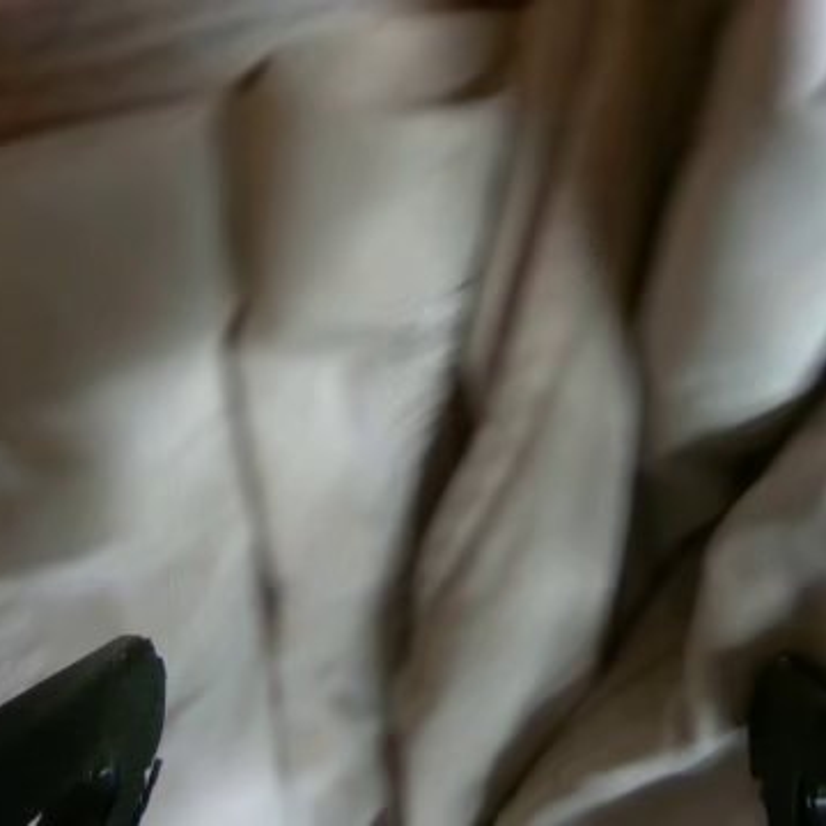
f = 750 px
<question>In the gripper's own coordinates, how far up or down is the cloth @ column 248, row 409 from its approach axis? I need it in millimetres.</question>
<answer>22 millimetres up</answer>
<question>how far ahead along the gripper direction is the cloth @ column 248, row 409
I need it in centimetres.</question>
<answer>3.3 centimetres</answer>
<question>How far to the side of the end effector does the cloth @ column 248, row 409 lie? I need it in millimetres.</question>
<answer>32 millimetres to the left</answer>
